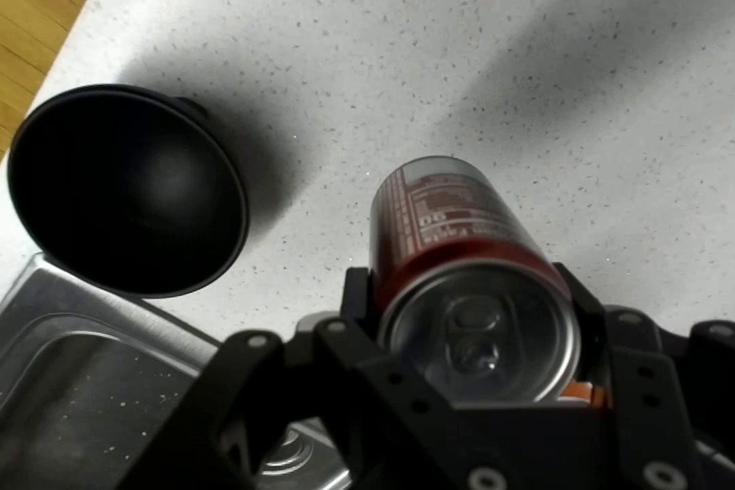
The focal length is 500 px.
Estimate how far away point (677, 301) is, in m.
0.380
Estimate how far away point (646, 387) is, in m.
0.094
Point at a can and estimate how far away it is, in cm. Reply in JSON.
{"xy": [469, 290], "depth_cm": 13.4}
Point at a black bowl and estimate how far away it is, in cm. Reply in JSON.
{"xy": [127, 188], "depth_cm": 30.0}
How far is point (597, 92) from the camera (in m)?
0.296
